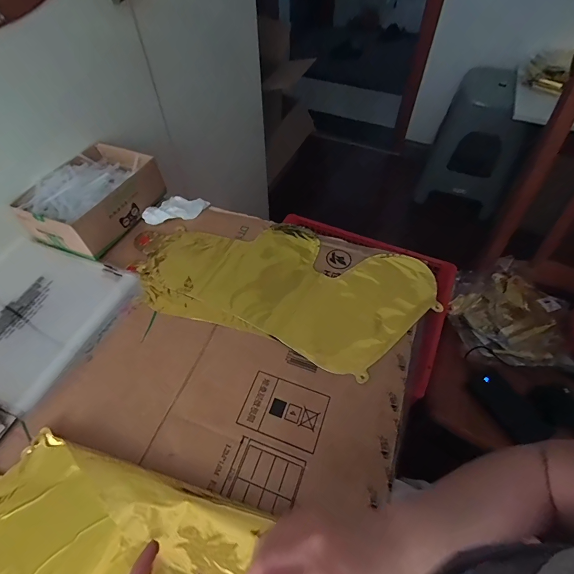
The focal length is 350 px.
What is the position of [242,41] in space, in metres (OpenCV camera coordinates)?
(-0.137, -0.760, 1.078)

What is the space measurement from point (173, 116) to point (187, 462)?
4.333ft

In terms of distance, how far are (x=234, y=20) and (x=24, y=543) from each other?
1263 mm

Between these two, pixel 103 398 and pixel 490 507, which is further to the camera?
pixel 103 398

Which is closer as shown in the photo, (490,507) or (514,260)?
(490,507)

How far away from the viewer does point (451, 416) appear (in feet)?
2.413

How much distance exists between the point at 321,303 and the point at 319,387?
0.118 m

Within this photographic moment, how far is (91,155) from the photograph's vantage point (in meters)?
0.600

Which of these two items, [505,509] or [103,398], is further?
[103,398]

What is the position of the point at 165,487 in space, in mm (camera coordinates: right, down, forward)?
(-115, 191, 331)

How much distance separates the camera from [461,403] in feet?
2.436

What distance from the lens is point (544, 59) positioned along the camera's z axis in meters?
1.535

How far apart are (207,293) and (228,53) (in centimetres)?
100.1

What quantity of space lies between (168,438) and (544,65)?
6.993 feet

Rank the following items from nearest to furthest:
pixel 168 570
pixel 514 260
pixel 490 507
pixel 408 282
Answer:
pixel 168 570 < pixel 490 507 < pixel 408 282 < pixel 514 260

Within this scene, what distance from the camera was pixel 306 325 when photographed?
1.512 ft

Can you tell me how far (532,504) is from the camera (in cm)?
30.8

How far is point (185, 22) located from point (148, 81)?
619 mm

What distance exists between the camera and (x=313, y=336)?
45.2 cm

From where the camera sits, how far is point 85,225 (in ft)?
1.600

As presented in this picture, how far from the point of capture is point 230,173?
1.467 meters

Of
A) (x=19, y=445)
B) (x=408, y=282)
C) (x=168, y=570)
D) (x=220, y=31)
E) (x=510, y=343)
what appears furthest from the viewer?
(x=220, y=31)

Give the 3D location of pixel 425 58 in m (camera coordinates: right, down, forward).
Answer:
(0.657, -1.088, 1.657)
